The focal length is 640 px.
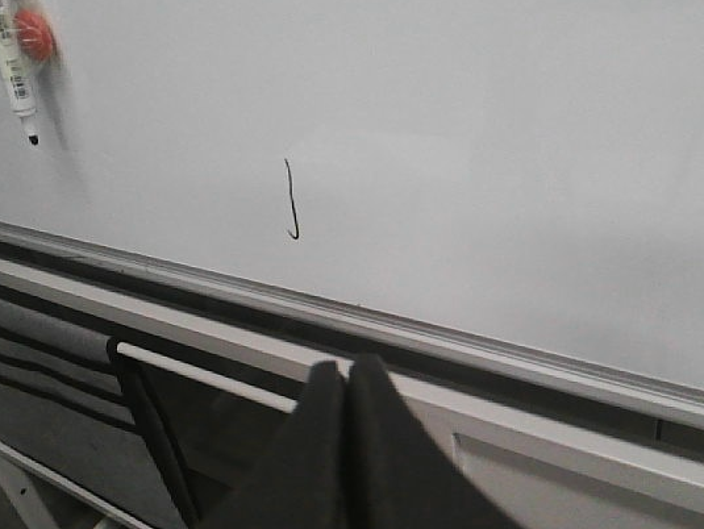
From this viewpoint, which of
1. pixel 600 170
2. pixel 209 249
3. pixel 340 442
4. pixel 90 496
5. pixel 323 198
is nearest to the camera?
pixel 340 442

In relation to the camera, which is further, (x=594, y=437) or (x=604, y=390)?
(x=594, y=437)

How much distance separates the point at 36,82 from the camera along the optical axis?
40.1 centimetres

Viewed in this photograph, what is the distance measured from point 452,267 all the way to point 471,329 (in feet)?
0.123

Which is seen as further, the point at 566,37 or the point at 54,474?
the point at 54,474

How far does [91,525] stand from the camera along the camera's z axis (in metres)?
1.250

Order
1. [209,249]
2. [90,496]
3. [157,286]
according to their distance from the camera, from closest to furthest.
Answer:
[209,249], [157,286], [90,496]

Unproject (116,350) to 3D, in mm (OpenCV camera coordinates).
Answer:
(-203, 74, 563)

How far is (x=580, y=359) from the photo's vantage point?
309mm

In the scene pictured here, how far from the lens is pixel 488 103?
0.849 feet

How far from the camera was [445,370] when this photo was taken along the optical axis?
36.8 cm

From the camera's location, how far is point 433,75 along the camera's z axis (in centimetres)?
26.4

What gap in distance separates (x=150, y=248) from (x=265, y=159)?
0.469ft

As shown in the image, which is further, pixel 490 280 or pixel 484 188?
pixel 490 280

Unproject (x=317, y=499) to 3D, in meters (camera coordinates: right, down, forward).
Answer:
(-0.004, 0.026, 0.072)

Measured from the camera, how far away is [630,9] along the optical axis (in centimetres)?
21.7

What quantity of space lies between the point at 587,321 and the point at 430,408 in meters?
0.115

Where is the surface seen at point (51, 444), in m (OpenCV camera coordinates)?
(-0.361, 0.215, 0.793)

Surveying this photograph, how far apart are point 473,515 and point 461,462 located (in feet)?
1.131

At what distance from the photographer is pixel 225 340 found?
1.455 feet

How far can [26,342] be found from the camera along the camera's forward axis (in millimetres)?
641

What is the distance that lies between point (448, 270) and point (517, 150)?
0.076 metres

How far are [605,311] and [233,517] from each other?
251mm
